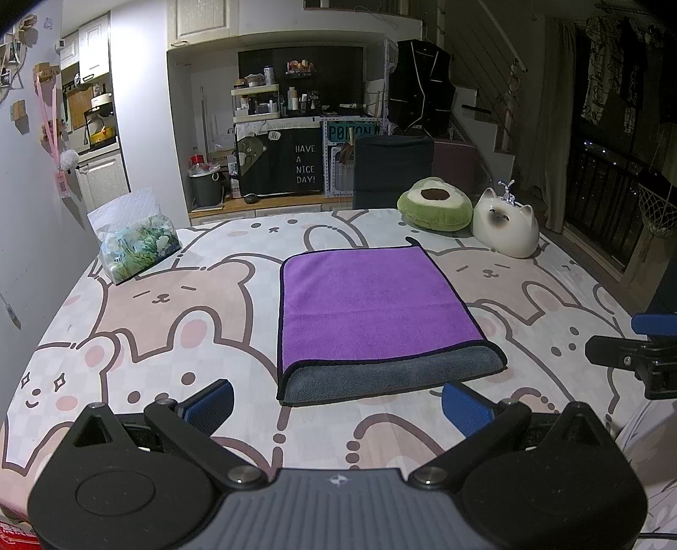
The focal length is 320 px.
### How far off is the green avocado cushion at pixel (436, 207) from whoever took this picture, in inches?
around 25.0 inches

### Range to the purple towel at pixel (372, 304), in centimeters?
around 48.1 centimeters

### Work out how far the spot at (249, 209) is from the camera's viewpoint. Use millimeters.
around 2116 millimeters

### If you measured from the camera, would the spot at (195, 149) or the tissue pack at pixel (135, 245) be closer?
the tissue pack at pixel (135, 245)

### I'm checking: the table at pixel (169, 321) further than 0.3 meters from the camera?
yes

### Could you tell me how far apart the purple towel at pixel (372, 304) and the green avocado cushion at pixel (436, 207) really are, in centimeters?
around 30.8 centimeters

